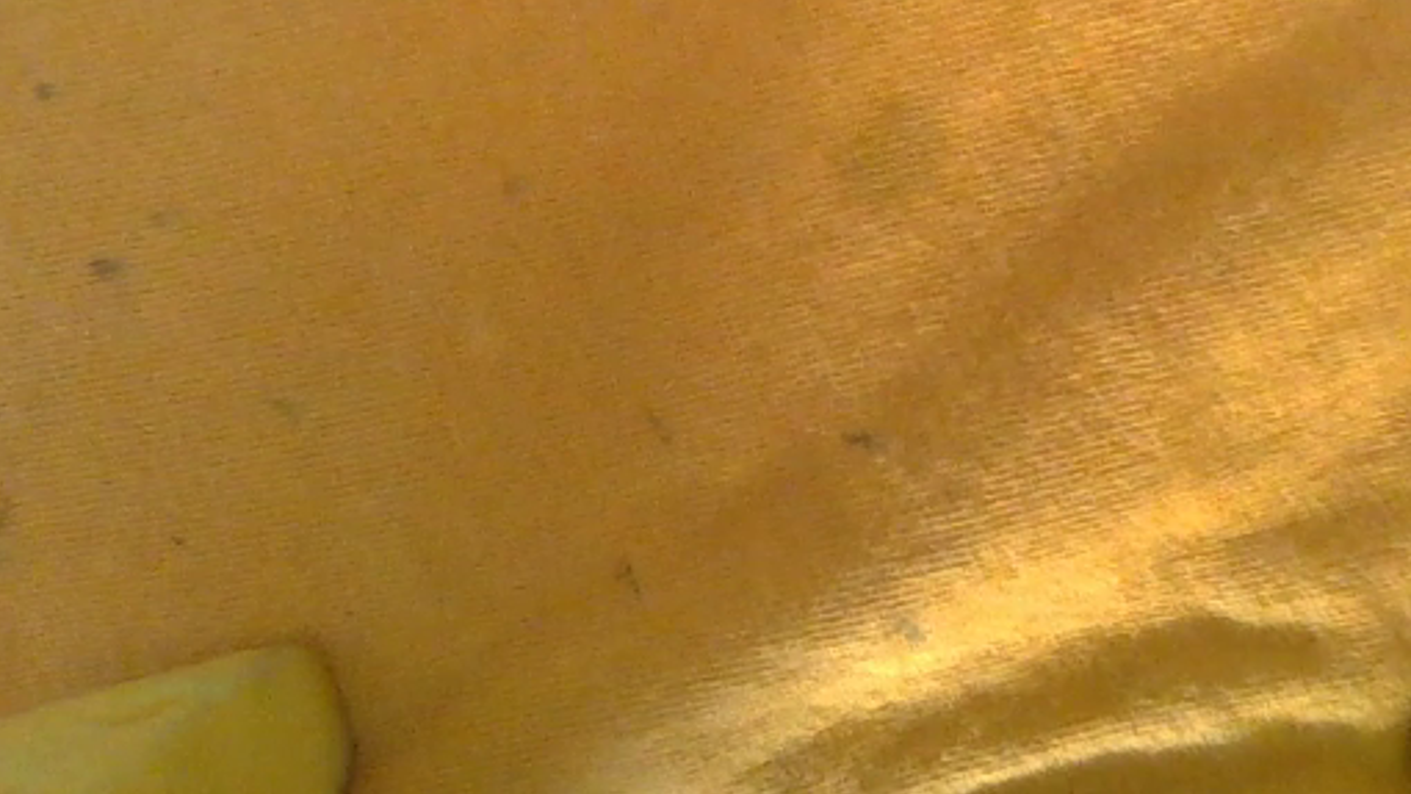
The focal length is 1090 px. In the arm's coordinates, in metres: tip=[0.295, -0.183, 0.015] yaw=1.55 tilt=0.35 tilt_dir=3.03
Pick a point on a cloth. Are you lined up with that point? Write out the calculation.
Cloth: pixel (817, 225)
Where the gripper would land: (871, 705)
Offset right in the picture ~ -0.003 m
Offset up in the picture ~ 0.041 m
Picture right, in the arm's axes = (cos(yaw), sin(yaw)) = (cos(1.55), sin(1.55)) = (0.021, 1.000)
Picture up, in the arm's axes = (-sin(yaw), cos(yaw)) = (-1.000, 0.021)
Move = offset right * picture right + offset up * picture up = -0.003 * (0.021, 1.000) + 0.041 * (-1.000, 0.021) = (-0.041, -0.002) m
Goal = tip + move = (0.295, -0.183) + (-0.041, -0.002) = (0.254, -0.185) m
Length of the move = sqrt((-0.041)**2 + (-0.002)**2) = 0.041 m
Lined up (within 0.02 m)? 0.041 >= 0.02, so no
